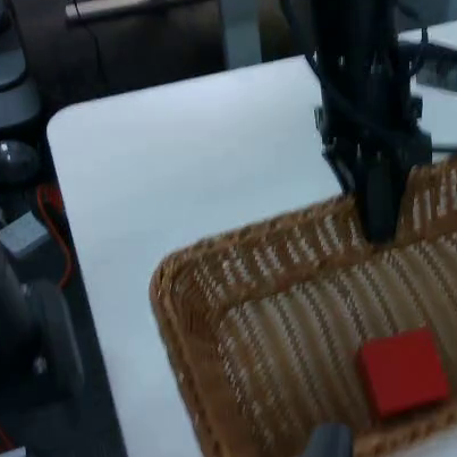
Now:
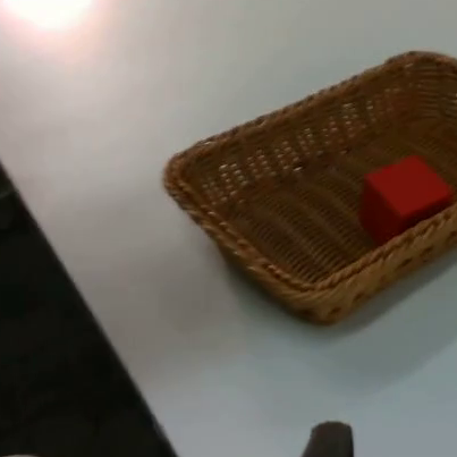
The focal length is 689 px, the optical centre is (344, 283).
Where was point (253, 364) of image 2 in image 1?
out of view
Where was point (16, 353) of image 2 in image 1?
[92, 361]
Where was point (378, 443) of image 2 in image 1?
out of view
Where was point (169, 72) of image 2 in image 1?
hidden
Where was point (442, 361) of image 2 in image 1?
out of view
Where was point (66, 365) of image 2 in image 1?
hidden
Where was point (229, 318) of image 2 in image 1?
out of view
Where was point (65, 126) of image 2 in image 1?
hidden
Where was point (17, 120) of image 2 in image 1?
[123, 278]
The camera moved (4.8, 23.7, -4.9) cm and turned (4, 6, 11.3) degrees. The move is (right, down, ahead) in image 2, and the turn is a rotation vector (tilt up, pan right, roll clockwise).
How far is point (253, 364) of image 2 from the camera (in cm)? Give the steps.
In image 1: out of view, so can't triangulate
Depth ≈ 46.6 cm
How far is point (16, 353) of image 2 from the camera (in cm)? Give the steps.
In image 1: (92, 361)
Lens distortion: small
With the camera's turn undone = (92, 361) rotated by (-4, -6, -11.3) degrees = (30, 473)
Shift in y = 473 - 353 = 120 px
Pixels from centre = 473 - 283 = 190 px
Depth = (focal length * move down - pixels from centre * move ahead) / shift = (689 * 23.7 - 190 * (-4.9)) / 120 = (16329.3 - (-931)) / 120 = 17260.3 / 120 = 143.8 cm
